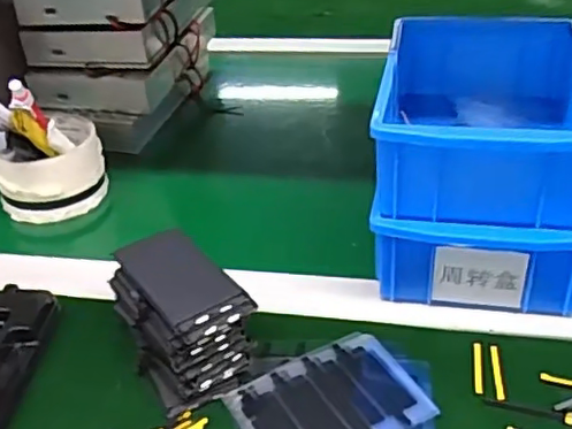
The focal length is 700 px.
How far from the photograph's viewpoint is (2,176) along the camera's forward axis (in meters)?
0.538

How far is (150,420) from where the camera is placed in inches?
15.06

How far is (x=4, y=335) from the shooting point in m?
0.420

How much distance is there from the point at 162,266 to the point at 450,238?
0.556ft

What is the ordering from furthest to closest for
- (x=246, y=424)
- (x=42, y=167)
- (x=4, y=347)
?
(x=42, y=167)
(x=4, y=347)
(x=246, y=424)

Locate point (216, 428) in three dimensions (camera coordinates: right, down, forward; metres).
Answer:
(-0.037, 0.114, 0.373)

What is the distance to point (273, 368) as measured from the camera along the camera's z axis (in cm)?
40.6

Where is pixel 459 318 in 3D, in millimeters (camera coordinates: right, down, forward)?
(110, 65, 441)

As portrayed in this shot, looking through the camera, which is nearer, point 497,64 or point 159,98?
point 497,64

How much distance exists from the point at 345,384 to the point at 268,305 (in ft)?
0.307

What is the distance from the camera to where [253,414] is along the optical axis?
1.245 feet

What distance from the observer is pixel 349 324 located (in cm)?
44.0

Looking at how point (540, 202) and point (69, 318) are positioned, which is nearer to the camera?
point (540, 202)

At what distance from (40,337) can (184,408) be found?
0.367ft

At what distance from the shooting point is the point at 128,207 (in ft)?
2.465

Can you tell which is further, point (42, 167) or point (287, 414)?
point (42, 167)

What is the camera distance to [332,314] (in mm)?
452

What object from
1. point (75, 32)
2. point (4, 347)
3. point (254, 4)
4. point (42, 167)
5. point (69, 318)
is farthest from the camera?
point (254, 4)

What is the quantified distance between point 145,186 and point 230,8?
1.045ft

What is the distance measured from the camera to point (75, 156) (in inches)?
21.69

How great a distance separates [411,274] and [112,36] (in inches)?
14.47

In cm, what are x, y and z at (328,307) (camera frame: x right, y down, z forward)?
(2.8, 6.1, 45.8)

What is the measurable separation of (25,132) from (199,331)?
231 mm
